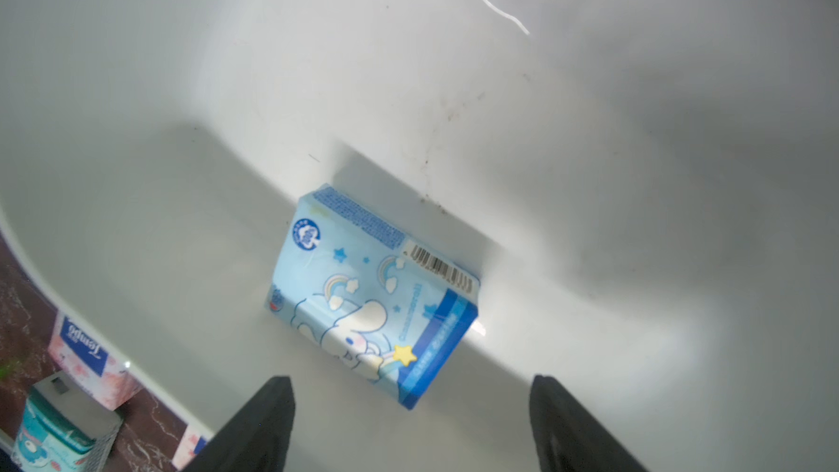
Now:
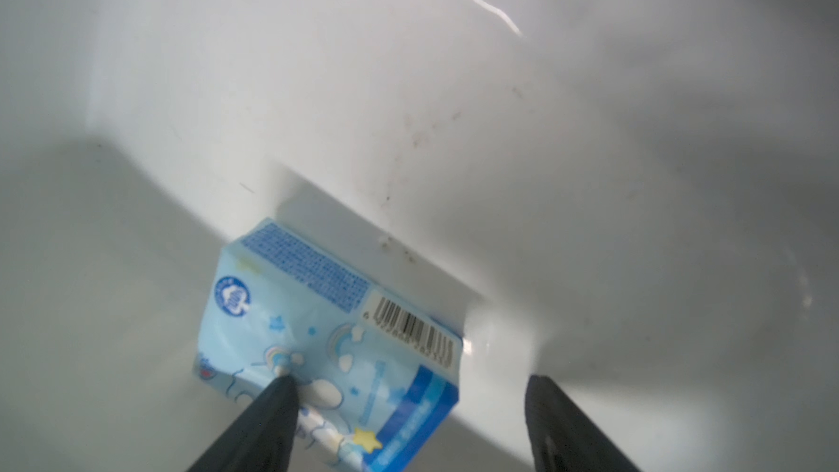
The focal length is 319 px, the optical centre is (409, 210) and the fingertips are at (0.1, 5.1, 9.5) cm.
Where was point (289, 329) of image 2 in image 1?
[349, 259]
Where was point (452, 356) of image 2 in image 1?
[472, 288]
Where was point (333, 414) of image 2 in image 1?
[377, 336]
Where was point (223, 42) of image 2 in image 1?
[303, 46]
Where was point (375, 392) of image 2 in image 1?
[413, 309]
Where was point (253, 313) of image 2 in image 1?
[321, 246]
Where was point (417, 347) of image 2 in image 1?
[444, 278]
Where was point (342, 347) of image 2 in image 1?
[389, 272]
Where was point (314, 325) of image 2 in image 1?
[368, 255]
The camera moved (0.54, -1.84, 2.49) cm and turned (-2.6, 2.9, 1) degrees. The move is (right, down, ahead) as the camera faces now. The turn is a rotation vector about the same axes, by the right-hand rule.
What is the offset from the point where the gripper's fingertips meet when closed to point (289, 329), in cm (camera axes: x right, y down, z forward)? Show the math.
In image 1: (349, 259)
Lens distortion: small
With the camera's turn undone = (349, 259) rotated by (2.6, -2.9, -1) degrees = (333, 246)
Parallax in y = 246 - 329 = -83 px
Pixels from centre = 246 - 210 = 36 px
Depth = (focal length * move down - pixels from centre * move ahead) / parallax = (319 * (-1.84) - 36 * 2.49) / (-83) = (-586.96 - 89.64) / (-83) = -676.6 / (-83) = 8.2 cm
Right of the camera ~ -3.1 cm
Down from the camera ~ 2.8 cm
Offset = (right, down, depth) - fingertips = (-3.1, 2.8, 8.2) - (0.1, 5.1, 9.5) = (-3.2, -2.3, -1.3) cm
Would the fingertips close on that exact spot? no
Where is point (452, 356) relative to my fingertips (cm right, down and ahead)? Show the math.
In image 1: (472, 288)
Lens distortion: small
With the camera's turn undone = (472, 288) rotated by (2.6, -2.9, -1) degrees = (456, 271)
Parallax in y = 271 - 356 = -85 px
Pixels from centre = 271 - 210 = 61 px
Depth = (focal length * move down - pixels from centre * move ahead) / parallax = (319 * (-1.84) - 61 * 2.49) / (-85) = (-586.96 - 151.89) / (-85) = -738.85 / (-85) = 8.7 cm
Right of the camera ~ 1.2 cm
Down from the camera ~ 3.7 cm
Offset = (right, down, depth) - fingertips = (1.2, 3.7, 8.7) - (0.1, 5.1, 9.5) = (1.1, -1.4, -0.8) cm
Would the fingertips close on that exact spot? maybe
